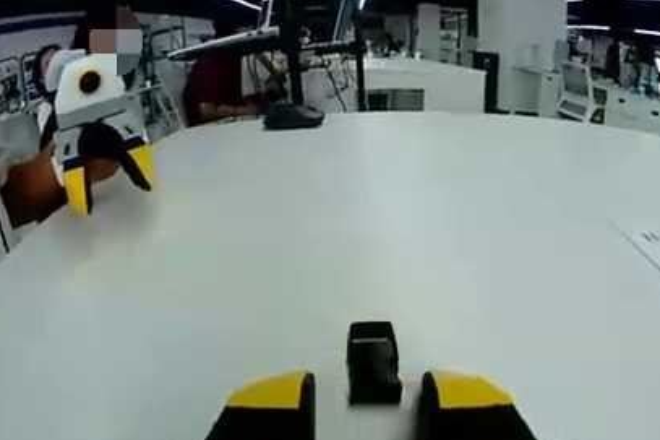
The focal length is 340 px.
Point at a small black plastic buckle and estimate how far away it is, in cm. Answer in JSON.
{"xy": [373, 364], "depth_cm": 11.7}
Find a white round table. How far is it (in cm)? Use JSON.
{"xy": [503, 263], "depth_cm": 19.6}
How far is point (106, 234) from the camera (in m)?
0.234
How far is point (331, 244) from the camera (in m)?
0.222
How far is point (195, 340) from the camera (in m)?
0.149
